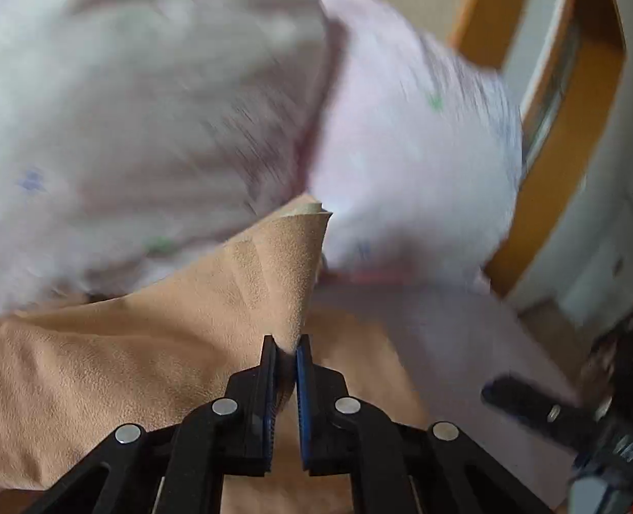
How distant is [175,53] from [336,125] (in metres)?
0.197

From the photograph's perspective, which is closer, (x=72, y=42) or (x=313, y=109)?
(x=72, y=42)

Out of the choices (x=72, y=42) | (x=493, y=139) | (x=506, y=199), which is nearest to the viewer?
(x=72, y=42)

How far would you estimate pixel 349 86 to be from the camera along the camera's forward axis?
1.055ft

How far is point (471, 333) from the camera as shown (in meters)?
0.404

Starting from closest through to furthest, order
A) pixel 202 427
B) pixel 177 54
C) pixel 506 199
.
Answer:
pixel 202 427 → pixel 177 54 → pixel 506 199

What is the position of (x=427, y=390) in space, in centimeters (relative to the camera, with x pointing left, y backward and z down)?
(-11.4, -28.6, 13.3)

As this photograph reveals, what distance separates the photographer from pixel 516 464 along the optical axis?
0.756 feet

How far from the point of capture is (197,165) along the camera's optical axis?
0.750 ft

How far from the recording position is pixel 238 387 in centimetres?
8.5

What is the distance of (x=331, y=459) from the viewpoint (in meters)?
0.063

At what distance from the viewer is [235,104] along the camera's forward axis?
0.749ft

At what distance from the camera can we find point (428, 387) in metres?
0.291

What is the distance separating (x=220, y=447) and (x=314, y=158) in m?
0.329

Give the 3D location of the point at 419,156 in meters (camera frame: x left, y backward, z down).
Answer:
(-0.121, -0.345, -0.117)

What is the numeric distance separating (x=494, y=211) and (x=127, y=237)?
0.488 metres

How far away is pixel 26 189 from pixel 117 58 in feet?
0.358

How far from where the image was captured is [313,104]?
1.003ft

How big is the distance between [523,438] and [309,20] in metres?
0.505

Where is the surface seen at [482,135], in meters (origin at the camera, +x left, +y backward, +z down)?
(-0.227, -0.363, -0.163)

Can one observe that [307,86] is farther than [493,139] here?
No

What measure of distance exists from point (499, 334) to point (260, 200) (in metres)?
0.414

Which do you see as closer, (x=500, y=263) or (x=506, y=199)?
(x=506, y=199)
